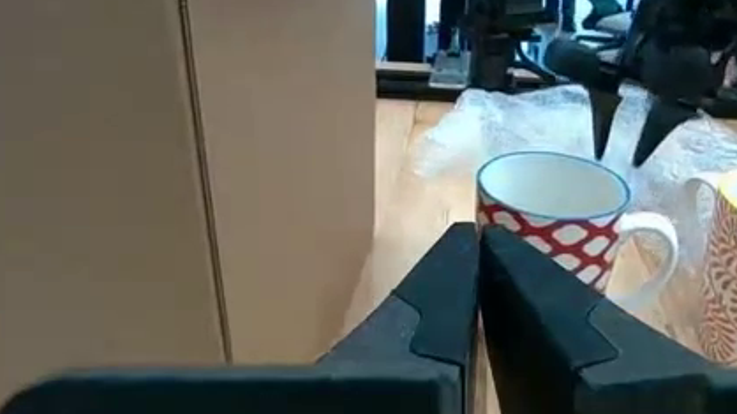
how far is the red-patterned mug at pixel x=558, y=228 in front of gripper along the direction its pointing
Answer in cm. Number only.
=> 16.3
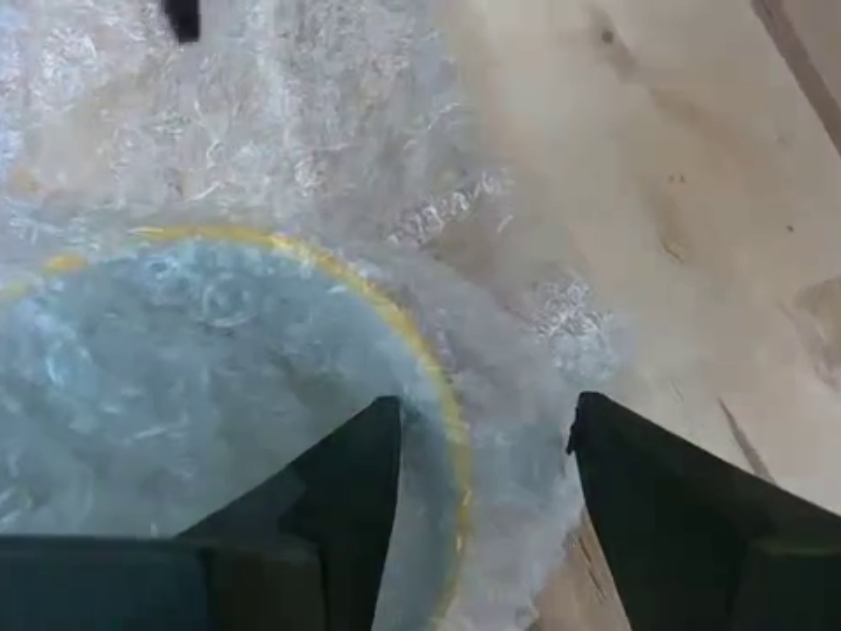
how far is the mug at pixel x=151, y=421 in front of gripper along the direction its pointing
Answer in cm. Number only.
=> 0.6
